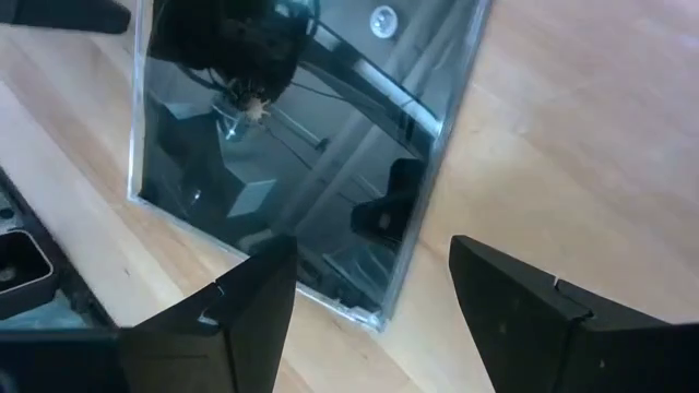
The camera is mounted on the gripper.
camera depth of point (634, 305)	10 centimetres
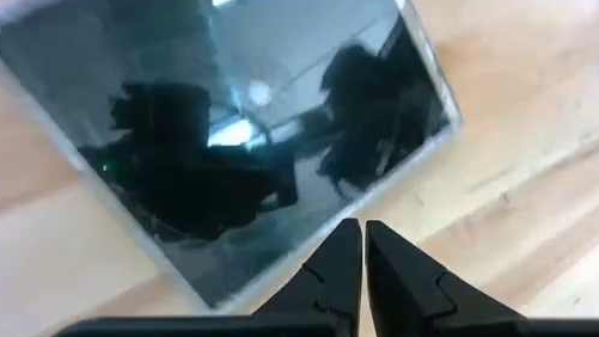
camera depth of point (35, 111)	13 centimetres
